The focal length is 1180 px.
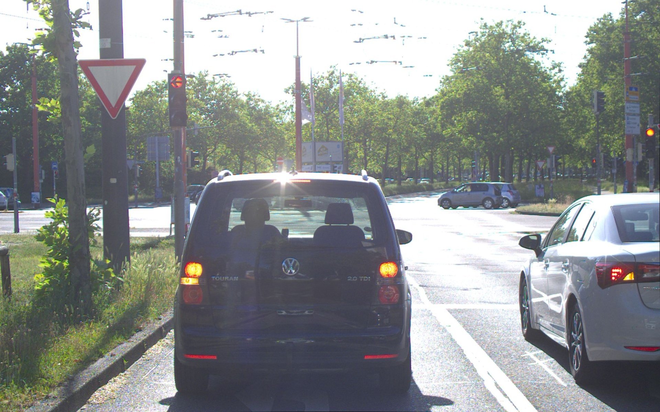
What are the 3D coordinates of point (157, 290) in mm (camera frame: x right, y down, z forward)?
(-1965, 1025, 13638)

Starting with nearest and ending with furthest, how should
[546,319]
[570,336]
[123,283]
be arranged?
[570,336] → [546,319] → [123,283]

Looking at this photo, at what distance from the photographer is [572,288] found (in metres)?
9.58

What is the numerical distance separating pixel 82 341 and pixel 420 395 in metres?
3.16

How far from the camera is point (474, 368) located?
991 cm

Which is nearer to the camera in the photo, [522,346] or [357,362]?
[357,362]

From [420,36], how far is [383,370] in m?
31.5

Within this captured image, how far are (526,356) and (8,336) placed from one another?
4.54 metres

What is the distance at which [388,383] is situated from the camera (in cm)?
857

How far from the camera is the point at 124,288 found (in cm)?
1369

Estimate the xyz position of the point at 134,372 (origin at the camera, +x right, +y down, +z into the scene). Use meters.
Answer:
(-1.58, 1.39, 9.65)

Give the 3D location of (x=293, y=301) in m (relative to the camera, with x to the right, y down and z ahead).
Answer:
(-0.23, 0.67, 7.98)

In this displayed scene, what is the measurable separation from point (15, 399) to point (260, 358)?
1.62 metres

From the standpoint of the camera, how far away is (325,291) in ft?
26.5

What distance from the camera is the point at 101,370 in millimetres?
8950

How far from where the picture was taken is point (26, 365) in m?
8.72

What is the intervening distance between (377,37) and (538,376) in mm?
21651

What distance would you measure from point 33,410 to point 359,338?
2.17 m

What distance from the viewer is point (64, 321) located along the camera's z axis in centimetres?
1118

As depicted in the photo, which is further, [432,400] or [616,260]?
[616,260]

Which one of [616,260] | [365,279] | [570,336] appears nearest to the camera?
[365,279]

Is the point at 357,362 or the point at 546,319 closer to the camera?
the point at 357,362

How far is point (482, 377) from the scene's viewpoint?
9605mm
